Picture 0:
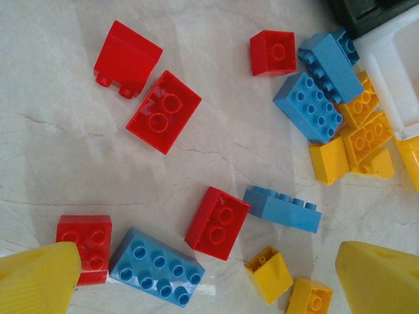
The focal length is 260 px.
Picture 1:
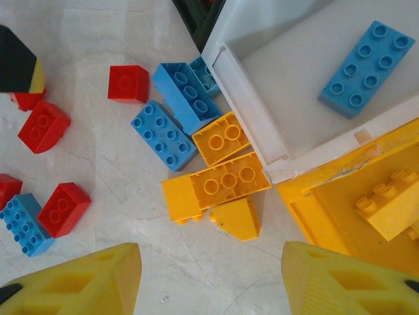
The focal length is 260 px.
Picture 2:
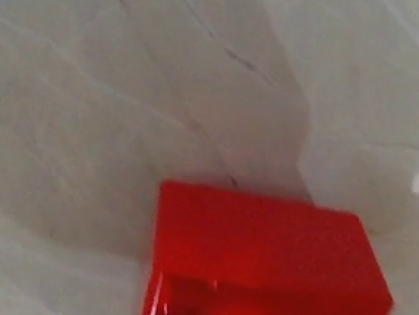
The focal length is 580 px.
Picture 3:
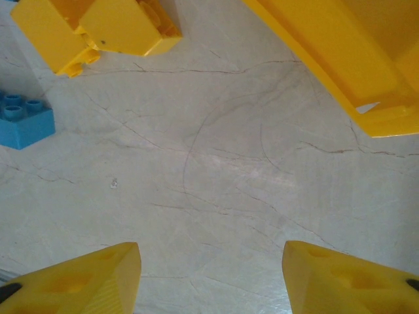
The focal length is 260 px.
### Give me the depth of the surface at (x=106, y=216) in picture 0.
Close to 0.179 metres.

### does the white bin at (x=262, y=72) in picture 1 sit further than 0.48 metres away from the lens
No

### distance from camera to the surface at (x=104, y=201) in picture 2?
About 0.094 metres.

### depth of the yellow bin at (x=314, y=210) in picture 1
It's roughly 0.174 metres from the lens.

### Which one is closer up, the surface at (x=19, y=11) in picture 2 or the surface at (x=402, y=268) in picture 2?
The surface at (x=19, y=11) in picture 2, by the look of it.

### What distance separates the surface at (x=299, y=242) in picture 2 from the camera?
It's 0.081 metres away.

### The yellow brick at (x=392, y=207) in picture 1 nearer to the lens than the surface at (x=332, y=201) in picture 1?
Yes

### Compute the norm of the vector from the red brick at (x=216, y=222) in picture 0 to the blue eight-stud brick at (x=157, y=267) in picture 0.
My estimate is 0.053 metres.

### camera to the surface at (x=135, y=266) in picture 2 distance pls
Estimated at 0.101 metres.

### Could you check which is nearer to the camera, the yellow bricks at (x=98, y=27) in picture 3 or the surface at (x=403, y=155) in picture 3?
Pretty sure it's the yellow bricks at (x=98, y=27) in picture 3.

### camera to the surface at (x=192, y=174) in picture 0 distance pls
Estimated at 0.207 metres.

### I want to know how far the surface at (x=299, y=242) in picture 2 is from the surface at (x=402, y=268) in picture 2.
About 0.032 metres.

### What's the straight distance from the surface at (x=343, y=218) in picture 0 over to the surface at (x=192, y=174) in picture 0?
approx 0.190 metres

